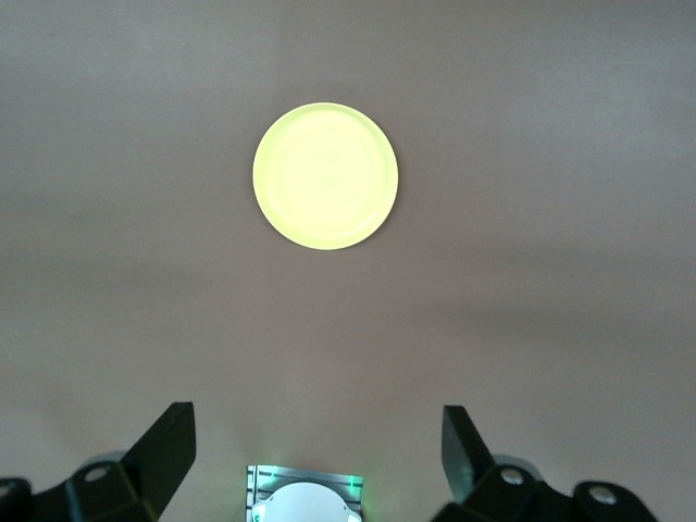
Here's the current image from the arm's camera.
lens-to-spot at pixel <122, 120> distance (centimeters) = 54
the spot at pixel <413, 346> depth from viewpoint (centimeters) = 62
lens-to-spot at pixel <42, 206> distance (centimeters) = 57
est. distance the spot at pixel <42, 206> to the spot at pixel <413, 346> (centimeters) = 56
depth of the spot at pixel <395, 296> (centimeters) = 60
